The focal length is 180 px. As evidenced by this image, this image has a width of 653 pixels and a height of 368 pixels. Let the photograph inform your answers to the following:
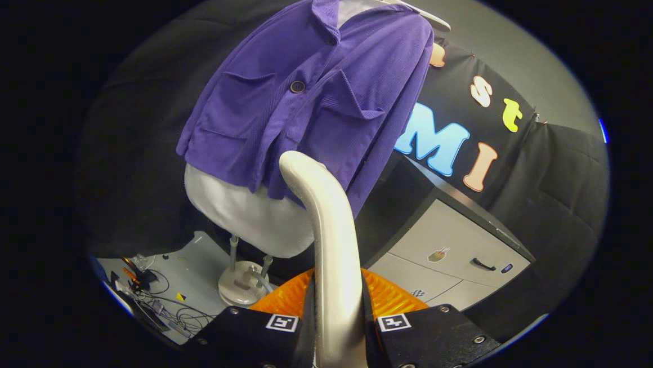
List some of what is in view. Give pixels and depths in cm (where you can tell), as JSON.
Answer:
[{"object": "garment steamer", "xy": [327, 229]}, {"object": "white board", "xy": [249, 212], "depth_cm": 29.1}, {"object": "white hanger", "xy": [435, 23]}, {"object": "purple button-up jacket", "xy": [310, 94], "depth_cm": 22.4}]

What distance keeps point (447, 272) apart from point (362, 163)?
308mm

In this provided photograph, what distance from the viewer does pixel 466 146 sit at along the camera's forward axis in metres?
0.713

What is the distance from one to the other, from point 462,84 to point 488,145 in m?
0.406

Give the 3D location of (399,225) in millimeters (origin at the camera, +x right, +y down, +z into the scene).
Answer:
(108, 70, 253)

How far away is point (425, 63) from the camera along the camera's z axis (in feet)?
0.732

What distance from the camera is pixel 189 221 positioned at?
84.5 centimetres

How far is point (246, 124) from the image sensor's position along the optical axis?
264 millimetres

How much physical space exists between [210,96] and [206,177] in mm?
177

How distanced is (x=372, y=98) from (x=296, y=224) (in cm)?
25.5

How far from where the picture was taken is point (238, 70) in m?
0.240

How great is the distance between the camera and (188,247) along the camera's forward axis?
88.3 centimetres

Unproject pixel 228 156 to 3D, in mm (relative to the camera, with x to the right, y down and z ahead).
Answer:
(-161, -52, 270)

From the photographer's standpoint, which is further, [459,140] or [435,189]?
[459,140]

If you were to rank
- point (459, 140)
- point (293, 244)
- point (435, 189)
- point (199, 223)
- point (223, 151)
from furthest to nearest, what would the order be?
point (199, 223), point (459, 140), point (293, 244), point (223, 151), point (435, 189)

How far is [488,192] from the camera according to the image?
75.0 centimetres

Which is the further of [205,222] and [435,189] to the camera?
[205,222]

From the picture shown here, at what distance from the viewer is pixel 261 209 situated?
0.934ft
